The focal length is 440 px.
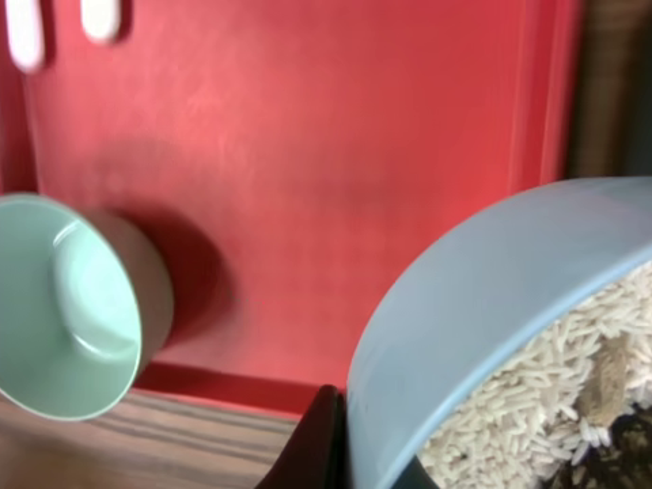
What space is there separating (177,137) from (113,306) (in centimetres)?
11.2

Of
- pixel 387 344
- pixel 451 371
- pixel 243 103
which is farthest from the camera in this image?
pixel 243 103

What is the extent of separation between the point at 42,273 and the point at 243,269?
5.06 inches

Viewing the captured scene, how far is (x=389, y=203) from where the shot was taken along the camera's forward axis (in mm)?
218

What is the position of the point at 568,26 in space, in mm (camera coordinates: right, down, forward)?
(99, -89, 173)

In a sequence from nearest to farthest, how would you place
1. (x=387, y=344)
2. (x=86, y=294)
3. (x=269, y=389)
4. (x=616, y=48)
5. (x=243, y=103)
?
1. (x=387, y=344)
2. (x=616, y=48)
3. (x=243, y=103)
4. (x=269, y=389)
5. (x=86, y=294)

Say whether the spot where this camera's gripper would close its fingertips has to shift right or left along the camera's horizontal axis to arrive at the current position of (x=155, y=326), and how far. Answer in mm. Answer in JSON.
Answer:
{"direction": "left", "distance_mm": 91}

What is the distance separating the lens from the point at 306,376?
0.819 feet

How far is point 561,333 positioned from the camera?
10.1 cm

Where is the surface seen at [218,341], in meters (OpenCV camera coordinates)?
(-0.062, 0.057, 0.260)

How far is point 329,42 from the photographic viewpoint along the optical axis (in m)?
0.211

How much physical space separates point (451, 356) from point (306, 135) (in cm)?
17.7

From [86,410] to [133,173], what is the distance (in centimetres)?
13.0

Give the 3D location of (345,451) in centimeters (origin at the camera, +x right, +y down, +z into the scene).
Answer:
(0.3, 3.5, 7.4)

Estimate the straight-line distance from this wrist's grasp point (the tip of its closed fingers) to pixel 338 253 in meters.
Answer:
0.139

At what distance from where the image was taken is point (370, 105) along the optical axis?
8.34 inches

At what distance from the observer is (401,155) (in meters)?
0.212

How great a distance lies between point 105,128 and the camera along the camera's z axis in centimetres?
25.4

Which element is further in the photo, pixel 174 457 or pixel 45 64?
pixel 174 457

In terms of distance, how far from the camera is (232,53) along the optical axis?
0.740ft

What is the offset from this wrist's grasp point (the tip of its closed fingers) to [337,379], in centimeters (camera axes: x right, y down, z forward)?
(0.2, 4.0, 15.0)

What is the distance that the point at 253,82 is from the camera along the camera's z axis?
8.87 inches

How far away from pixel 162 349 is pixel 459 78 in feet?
0.739

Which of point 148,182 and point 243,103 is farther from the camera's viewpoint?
point 148,182

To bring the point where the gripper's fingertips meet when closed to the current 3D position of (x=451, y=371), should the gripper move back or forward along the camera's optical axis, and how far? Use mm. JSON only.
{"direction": "back", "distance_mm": 33}

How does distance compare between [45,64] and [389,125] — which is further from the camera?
[45,64]
